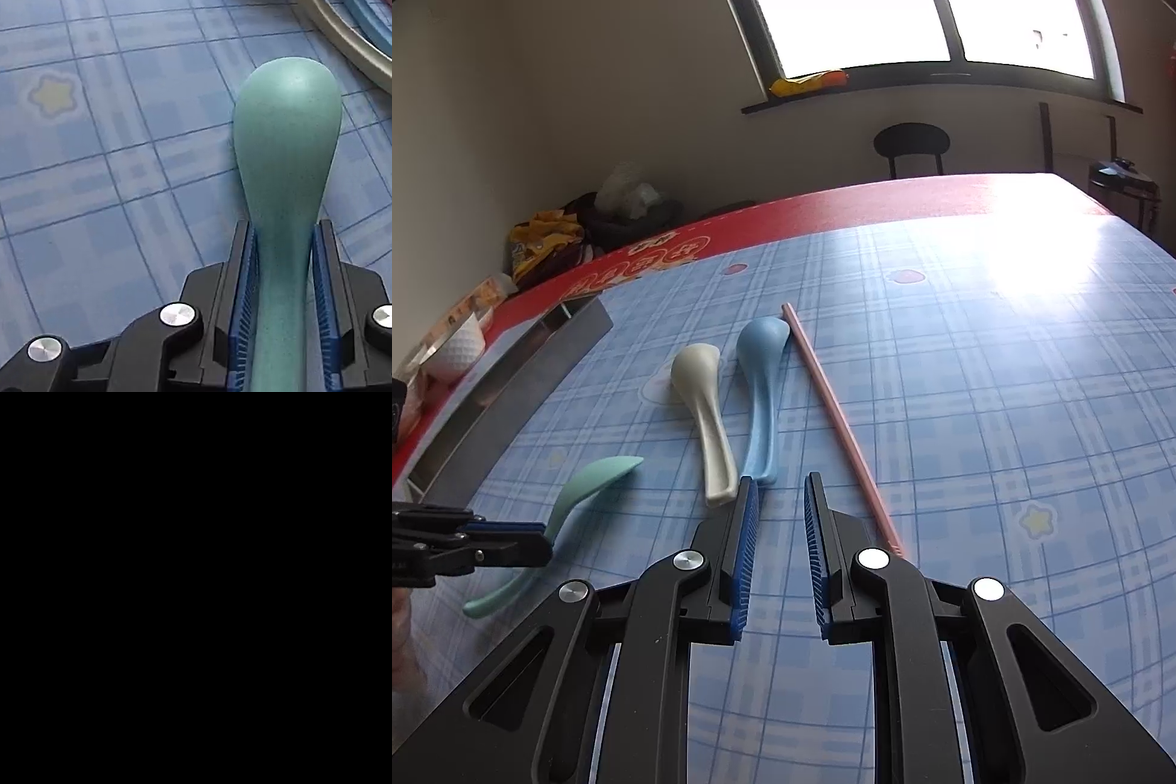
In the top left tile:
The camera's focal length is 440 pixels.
Kindly provide the distance between point (88, 329) and the green spoon at (282, 188). I need it in inches. -> about 2.7 in
ok so point (5, 348) and the green spoon at (282, 188), which one is further away from the camera in this shot -> the green spoon at (282, 188)
please estimate depth for point (176, 101)
I need it in inches. -> about 5.6 in
